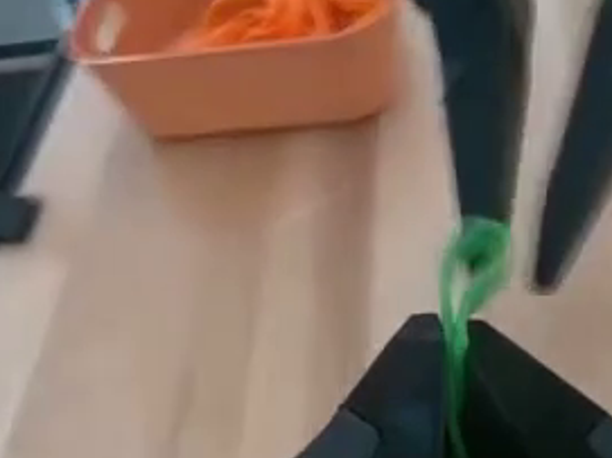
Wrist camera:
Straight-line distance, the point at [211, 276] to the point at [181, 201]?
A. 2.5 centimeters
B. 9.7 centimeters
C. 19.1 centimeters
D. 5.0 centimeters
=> D
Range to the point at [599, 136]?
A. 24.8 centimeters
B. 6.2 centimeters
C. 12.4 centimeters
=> C
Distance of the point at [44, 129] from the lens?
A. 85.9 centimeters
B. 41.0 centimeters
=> B
